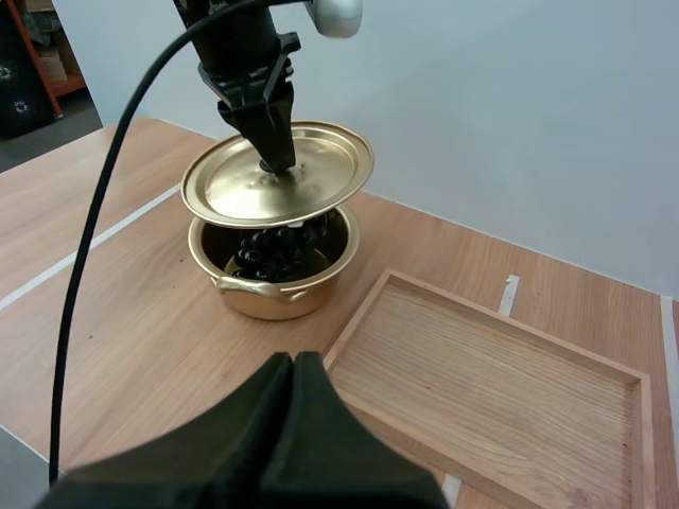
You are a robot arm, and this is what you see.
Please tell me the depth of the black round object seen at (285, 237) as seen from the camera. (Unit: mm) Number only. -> 399
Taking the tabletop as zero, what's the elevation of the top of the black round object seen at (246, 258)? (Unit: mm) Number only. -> 56
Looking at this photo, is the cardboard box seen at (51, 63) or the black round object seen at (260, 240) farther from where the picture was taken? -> cardboard box
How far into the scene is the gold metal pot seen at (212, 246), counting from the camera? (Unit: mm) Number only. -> 420
